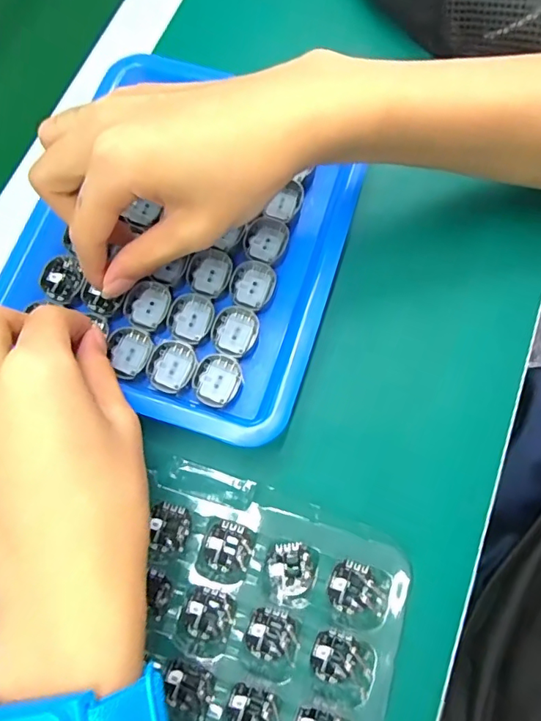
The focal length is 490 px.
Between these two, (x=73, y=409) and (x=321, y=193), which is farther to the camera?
(x=321, y=193)

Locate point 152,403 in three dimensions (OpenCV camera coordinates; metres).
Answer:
(-0.060, 0.022, 0.247)

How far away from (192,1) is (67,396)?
0.468 m

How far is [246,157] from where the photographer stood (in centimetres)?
20.6

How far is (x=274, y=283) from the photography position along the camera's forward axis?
28.3 centimetres

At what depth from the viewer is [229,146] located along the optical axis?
203mm

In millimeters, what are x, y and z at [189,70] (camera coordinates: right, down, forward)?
(-52, -184, 309)

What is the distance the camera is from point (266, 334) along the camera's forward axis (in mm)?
278

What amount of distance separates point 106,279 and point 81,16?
815 mm

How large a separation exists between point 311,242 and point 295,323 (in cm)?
4.9

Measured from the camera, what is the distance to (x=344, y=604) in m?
0.238

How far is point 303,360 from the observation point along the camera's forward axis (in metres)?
0.261

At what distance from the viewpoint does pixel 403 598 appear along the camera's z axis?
215mm

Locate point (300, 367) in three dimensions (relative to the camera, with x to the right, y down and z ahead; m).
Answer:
(0.016, 0.004, 0.260)

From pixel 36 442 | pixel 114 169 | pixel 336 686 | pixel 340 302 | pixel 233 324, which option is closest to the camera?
pixel 36 442

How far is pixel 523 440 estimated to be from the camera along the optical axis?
0.348m

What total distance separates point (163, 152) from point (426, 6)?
0.777ft

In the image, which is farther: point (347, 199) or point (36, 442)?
point (347, 199)

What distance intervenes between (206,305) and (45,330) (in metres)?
0.102

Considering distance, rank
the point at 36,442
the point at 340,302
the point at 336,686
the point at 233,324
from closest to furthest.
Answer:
1. the point at 36,442
2. the point at 336,686
3. the point at 233,324
4. the point at 340,302

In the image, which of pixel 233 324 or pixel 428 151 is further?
pixel 233 324

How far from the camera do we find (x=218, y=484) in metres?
0.251

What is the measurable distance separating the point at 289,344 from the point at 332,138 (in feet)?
0.364
